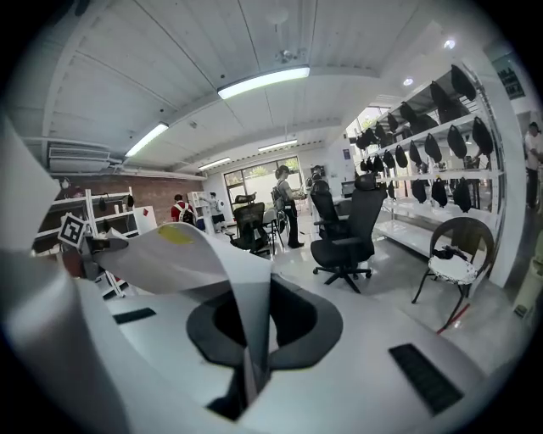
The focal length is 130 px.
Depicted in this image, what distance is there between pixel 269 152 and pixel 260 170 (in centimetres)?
76.4

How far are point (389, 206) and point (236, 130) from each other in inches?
141.26

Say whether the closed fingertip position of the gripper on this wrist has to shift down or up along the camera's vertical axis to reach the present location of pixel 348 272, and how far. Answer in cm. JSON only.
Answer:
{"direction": "down", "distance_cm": 55.9}

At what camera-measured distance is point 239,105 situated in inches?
75.32

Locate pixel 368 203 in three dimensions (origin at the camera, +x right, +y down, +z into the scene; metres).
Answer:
(0.878, -0.088, 0.989)

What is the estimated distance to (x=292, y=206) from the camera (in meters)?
2.24

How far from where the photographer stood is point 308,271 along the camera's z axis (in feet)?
5.09

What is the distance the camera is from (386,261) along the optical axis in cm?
126.0

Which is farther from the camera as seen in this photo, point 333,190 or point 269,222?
point 333,190

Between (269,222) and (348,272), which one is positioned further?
(269,222)

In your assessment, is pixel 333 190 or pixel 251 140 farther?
pixel 333 190

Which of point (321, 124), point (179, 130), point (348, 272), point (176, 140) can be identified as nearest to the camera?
point (348, 272)

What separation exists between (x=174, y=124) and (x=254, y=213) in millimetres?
2040

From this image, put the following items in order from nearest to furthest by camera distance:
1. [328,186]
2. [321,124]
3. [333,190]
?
[328,186]
[321,124]
[333,190]

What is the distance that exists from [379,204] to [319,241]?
0.76 m

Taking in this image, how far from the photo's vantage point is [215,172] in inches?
184.74

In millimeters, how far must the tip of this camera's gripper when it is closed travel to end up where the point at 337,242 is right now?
943

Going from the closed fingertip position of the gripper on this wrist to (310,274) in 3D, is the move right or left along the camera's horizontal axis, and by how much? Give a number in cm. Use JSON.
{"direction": "right", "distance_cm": 51.1}

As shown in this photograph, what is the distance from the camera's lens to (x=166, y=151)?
2.61m

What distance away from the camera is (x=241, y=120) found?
2.42 m

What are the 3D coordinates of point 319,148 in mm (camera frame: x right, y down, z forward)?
(1768, -2346, 4236)

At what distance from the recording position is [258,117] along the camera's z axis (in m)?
2.42

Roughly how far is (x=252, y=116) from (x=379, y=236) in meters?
3.51

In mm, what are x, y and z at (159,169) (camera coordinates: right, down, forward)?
(-3877, -1488, 3476)

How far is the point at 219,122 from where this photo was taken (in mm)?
2274

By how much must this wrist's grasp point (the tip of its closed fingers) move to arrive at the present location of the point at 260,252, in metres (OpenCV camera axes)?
(-0.170, 0.634, 2.063)

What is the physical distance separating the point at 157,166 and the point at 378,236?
20.063 ft
